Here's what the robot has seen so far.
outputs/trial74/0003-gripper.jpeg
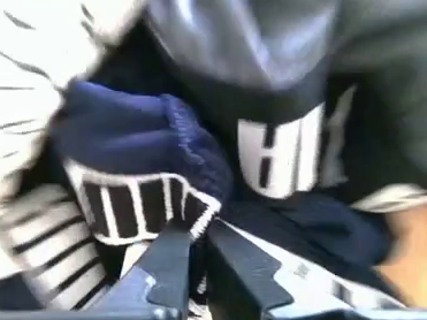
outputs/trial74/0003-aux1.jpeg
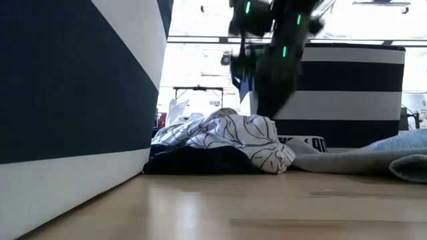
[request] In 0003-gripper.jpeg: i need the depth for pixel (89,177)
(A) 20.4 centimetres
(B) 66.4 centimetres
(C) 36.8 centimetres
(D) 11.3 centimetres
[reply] D
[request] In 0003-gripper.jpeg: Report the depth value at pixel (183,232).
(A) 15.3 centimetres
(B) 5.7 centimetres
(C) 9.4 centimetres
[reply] C
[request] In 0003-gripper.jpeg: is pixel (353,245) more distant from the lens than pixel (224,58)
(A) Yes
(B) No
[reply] A
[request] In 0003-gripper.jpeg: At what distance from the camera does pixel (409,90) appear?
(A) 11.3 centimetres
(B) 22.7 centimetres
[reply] A
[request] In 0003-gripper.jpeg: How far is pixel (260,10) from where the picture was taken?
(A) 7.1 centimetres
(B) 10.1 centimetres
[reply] B
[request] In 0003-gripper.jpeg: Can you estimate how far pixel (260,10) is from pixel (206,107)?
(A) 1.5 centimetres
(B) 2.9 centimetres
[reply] B
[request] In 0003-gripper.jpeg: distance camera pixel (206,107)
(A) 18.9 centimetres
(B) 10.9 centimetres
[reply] B
